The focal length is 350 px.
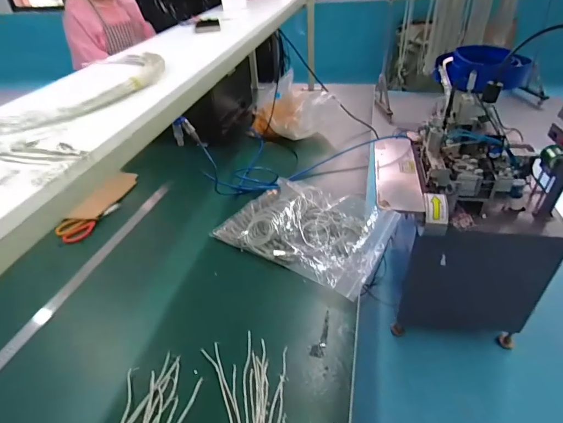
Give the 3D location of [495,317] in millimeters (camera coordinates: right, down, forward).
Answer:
(887, 441, 1470)

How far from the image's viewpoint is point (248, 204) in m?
1.126

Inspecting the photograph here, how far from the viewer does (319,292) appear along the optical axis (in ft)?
2.779

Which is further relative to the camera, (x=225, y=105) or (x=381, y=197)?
(x=225, y=105)

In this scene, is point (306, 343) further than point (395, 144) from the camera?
No

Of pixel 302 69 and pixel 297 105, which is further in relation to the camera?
pixel 302 69

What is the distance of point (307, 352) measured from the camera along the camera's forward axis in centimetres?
74.1

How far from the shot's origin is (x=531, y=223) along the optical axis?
1.212m

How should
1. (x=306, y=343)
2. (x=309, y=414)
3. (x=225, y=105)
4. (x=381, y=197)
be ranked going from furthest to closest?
(x=225, y=105) → (x=381, y=197) → (x=306, y=343) → (x=309, y=414)

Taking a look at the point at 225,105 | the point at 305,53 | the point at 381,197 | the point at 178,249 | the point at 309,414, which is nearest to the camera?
the point at 309,414

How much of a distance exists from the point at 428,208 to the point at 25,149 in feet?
3.354

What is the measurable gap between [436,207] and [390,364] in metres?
0.661

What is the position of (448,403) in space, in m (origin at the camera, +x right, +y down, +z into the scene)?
(0.563, 0.648, 1.198)

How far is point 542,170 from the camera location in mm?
1266

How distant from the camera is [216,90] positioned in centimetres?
151.4

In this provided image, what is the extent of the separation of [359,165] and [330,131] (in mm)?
244

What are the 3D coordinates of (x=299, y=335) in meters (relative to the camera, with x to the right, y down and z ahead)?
(0.040, 0.271, 0.772)

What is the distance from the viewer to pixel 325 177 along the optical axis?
4.583 ft

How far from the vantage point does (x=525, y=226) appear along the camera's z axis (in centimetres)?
123.5

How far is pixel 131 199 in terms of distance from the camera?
122.8 centimetres

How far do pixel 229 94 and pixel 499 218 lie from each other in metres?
1.210

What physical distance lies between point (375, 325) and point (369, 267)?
0.856 m

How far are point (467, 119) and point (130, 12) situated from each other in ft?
5.695
